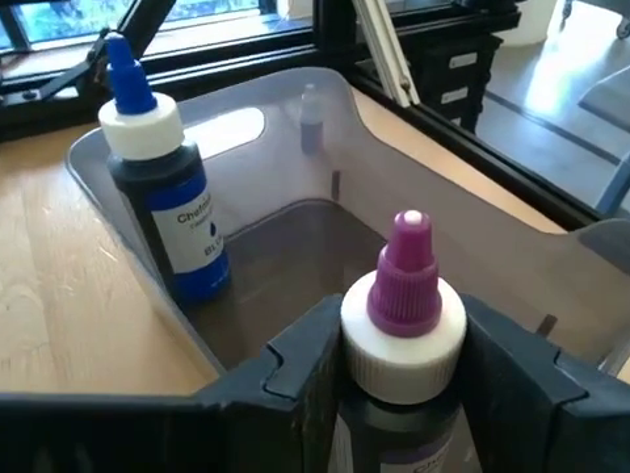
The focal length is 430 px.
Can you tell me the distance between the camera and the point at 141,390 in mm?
189

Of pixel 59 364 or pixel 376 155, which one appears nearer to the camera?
pixel 59 364

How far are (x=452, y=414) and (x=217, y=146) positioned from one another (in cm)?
17.8

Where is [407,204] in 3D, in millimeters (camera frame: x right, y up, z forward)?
(52, 18, 235)

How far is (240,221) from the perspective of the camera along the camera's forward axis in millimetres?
261

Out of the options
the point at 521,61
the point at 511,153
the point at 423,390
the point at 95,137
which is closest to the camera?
the point at 423,390

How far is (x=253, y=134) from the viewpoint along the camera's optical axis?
0.767 ft

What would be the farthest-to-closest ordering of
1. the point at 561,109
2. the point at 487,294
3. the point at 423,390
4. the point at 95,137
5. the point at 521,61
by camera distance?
the point at 521,61, the point at 561,109, the point at 487,294, the point at 95,137, the point at 423,390

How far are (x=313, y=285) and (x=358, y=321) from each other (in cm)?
14.5

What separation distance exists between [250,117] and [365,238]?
9.6 cm

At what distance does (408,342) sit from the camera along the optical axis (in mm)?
82

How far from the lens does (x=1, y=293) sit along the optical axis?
0.755 feet

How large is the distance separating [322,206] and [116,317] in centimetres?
13.3

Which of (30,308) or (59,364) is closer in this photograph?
(59,364)

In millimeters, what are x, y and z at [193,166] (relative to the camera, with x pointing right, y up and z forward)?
(-48, 28, 175)

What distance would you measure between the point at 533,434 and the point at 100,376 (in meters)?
0.188

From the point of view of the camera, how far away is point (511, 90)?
2293 millimetres

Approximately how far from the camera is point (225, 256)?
219 mm

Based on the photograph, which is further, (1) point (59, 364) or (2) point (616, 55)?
(2) point (616, 55)

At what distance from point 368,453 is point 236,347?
0.397 feet

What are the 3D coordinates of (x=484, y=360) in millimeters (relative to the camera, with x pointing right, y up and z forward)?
(32, -23, 77)

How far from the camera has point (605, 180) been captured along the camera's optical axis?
1.650m

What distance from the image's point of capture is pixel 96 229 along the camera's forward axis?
0.875 feet
